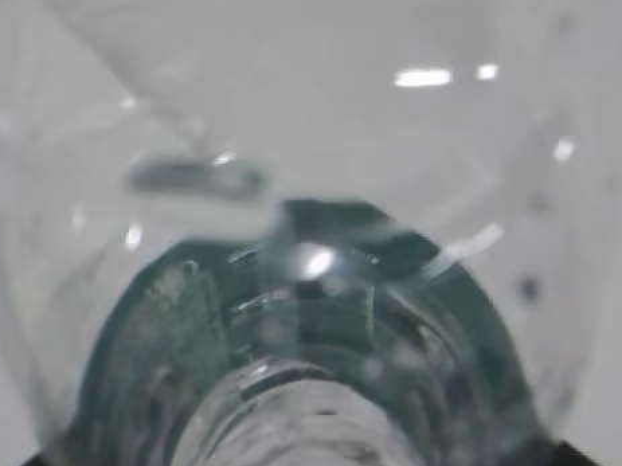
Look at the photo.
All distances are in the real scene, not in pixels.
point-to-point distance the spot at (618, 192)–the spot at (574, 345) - 10.0 centimeters
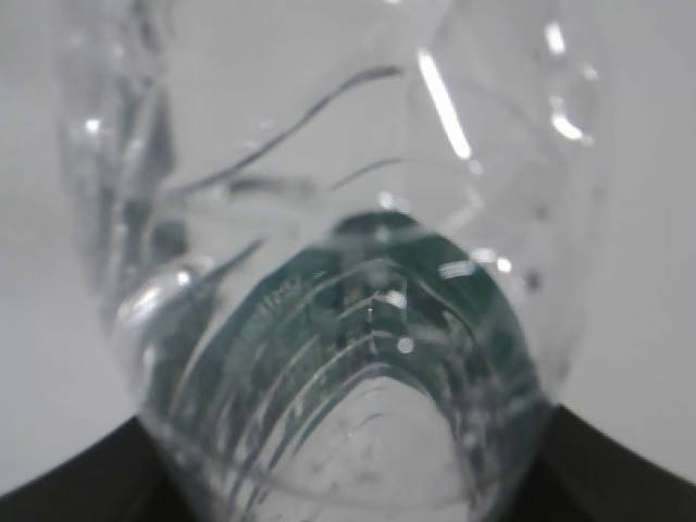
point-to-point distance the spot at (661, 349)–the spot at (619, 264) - 4.5 centimeters
